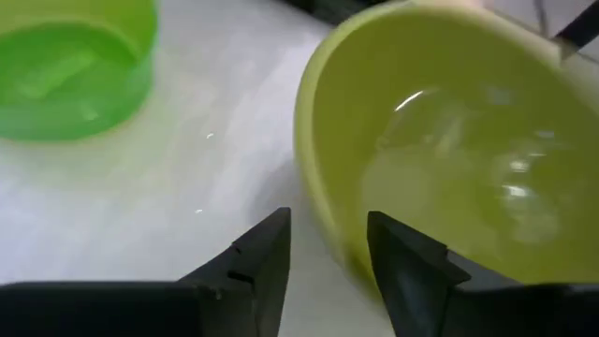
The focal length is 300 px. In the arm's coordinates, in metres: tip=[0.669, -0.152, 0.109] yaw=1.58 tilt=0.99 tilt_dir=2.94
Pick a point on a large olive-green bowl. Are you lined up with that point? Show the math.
Large olive-green bowl: pixel (449, 160)
Spot straight below the gripper: (329, 221)
Gap right in the image ≈ 0.094 m
Gap up in the image ≈ 0.064 m
Image right, in the arm's axes = (cos(yaw), sin(yaw)) = (cos(1.58), sin(1.58)) = (-0.009, 1.000)
Image up, in the arm's axes = (-sin(yaw), cos(yaw)) = (-1.000, -0.009)
Move = gap right · image right + gap up · image up = 0.094 · (-0.009, 1.000) + 0.064 · (-1.000, -0.009) = (-0.065, 0.093) m
New position = tip + move = (0.669, -0.152) + (-0.065, 0.093) = (0.604, -0.059) m
Distance to move = √((-0.065)² + 0.093²) = 0.113 m
Lined up (within 0.02 m)? 0.113 ≥ 0.02, so no
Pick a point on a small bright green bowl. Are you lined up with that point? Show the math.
Small bright green bowl: pixel (65, 65)
Spot straight below the gripper: (329, 221)
Gap right in the image ≈ -0.142 m
Gap up in the image ≈ 0.110 m
Image right, in the arm's axes = (cos(yaw), sin(yaw)) = (cos(1.58), sin(1.58)) = (-0.009, 1.000)
Image up, in the arm's axes = (-sin(yaw), cos(yaw)) = (-1.000, -0.009)
Move = gap right · image right + gap up · image up = -0.142 · (-0.009, 1.000) + 0.110 · (-1.000, -0.009) = (-0.109, -0.143) m
New position = tip + move = (0.669, -0.152) + (-0.109, -0.143) = (0.560, -0.295) m
Distance to move = √((-0.109)² + (-0.143)²) = 0.180 m
Lined up (within 0.02 m)? 0.180 ≥ 0.02, so no
